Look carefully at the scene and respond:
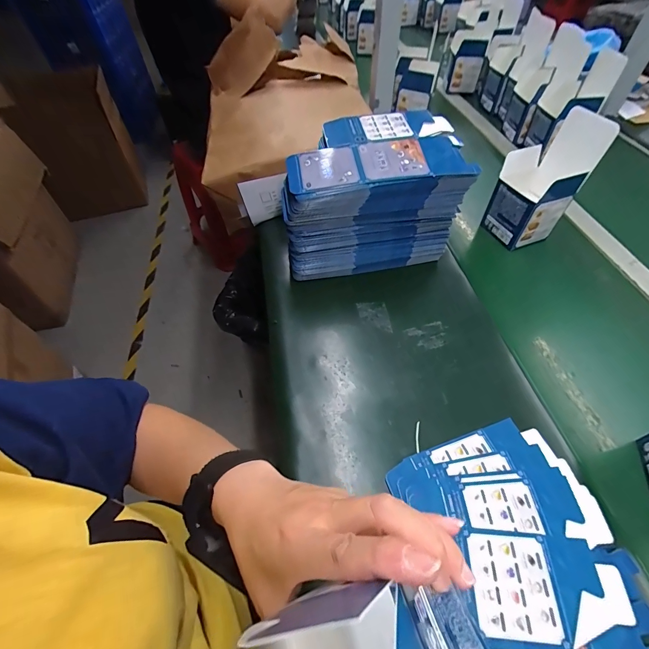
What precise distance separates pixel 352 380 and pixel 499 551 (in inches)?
8.76

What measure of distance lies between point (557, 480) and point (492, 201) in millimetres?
431

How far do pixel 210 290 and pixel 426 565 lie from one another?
5.232 feet

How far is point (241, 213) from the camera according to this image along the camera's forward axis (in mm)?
614

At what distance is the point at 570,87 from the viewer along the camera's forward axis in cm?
66.6

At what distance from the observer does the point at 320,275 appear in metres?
0.527

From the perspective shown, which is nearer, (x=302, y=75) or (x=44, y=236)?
(x=302, y=75)

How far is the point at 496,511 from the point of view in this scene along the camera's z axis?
33.1cm

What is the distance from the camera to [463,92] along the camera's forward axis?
0.903 m

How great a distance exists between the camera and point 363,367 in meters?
0.443

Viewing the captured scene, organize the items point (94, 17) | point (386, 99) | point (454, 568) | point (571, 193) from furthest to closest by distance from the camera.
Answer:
point (94, 17), point (386, 99), point (571, 193), point (454, 568)

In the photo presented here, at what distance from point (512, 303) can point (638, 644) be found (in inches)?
19.27

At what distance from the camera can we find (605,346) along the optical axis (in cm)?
57.8

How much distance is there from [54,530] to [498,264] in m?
0.684

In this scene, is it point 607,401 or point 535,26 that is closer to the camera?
point 607,401

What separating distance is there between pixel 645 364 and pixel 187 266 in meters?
1.608

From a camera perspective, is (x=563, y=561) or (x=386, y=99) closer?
(x=563, y=561)

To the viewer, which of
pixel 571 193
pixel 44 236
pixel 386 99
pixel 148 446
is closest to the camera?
pixel 148 446

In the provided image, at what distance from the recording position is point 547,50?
2.390 feet

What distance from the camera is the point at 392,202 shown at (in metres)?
0.446

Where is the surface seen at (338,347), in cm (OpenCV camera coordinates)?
(1.9, 3.1, 46.2)

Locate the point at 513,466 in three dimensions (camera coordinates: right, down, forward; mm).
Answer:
(200, 150, 356)

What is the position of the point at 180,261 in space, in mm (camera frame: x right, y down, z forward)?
(-679, -297, 1596)
